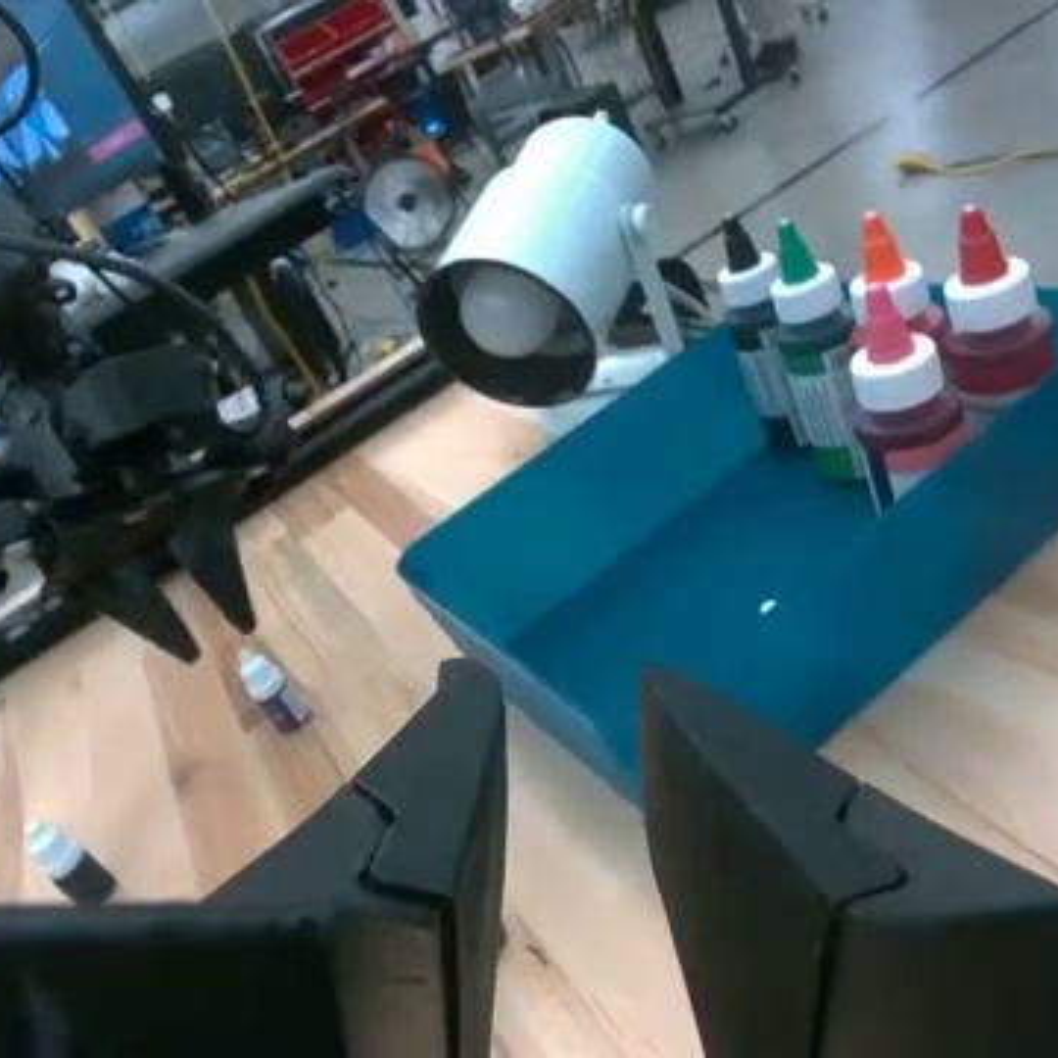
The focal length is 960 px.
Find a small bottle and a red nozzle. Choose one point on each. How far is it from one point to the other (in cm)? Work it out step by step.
Small bottle: at (909, 421), depth ≈ 31.4 cm
Red nozzle: at (983, 254), depth ≈ 32.2 cm
Difference in the image plane ≈ 6.5 cm
Depth difference = 32.2 - 31.4 = 0.8 cm
Distance = √(difference in the image plane² + depth difference²) = √(6.5² + 0.8²) = 6.5 cm
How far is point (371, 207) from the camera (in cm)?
456.9
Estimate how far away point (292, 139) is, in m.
4.316
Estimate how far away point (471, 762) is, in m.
0.079
